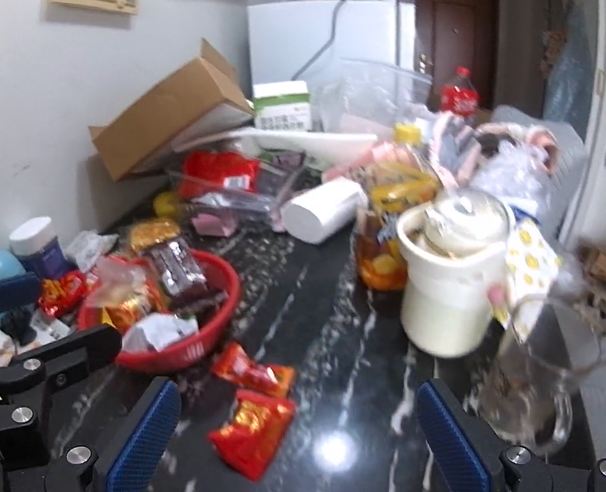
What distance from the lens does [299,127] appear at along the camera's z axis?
0.772 metres

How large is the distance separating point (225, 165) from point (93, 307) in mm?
351

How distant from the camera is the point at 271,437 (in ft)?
0.834

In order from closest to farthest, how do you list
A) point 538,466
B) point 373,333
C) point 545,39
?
point 538,466, point 373,333, point 545,39

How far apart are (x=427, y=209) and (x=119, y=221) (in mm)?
586

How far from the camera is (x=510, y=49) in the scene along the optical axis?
260.5 cm

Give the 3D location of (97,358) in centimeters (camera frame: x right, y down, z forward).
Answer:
(-8.6, 4.5, 12.4)

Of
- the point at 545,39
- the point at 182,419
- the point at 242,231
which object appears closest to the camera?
the point at 182,419

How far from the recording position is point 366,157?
1.963 feet

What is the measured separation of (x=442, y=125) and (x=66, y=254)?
0.716m

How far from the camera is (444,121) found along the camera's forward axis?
2.085ft

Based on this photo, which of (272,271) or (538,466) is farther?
(272,271)

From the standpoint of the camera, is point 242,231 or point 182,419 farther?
point 242,231

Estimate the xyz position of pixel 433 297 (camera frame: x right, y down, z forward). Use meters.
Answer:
(0.117, 0.044, 0.299)

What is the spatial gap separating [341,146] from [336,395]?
450 millimetres

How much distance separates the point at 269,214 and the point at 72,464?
502 millimetres

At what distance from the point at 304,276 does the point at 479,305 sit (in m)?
0.238

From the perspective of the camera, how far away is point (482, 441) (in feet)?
0.241

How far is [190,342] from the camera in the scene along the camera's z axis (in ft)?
0.943

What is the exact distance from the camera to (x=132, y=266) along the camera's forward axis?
0.367 meters

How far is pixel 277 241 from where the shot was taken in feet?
1.779

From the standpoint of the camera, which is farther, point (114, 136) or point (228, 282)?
point (114, 136)

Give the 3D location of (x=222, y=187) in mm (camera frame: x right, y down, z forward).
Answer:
(-132, -98, 571)
